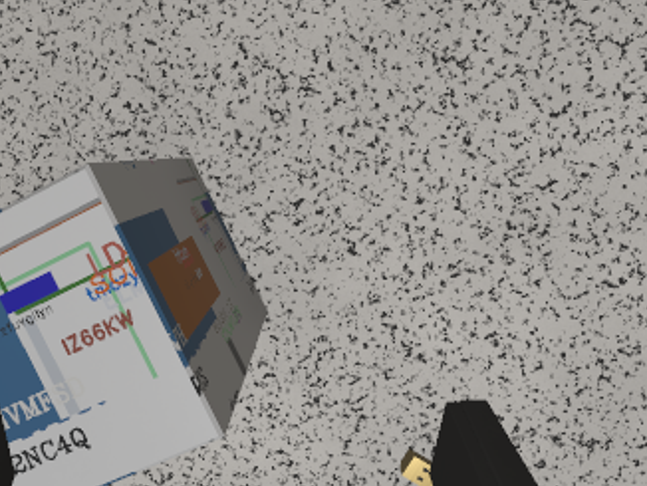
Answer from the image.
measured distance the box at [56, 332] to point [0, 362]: 1.4 centimetres.
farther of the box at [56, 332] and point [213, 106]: Point [213, 106].
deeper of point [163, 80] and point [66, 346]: Point [163, 80].
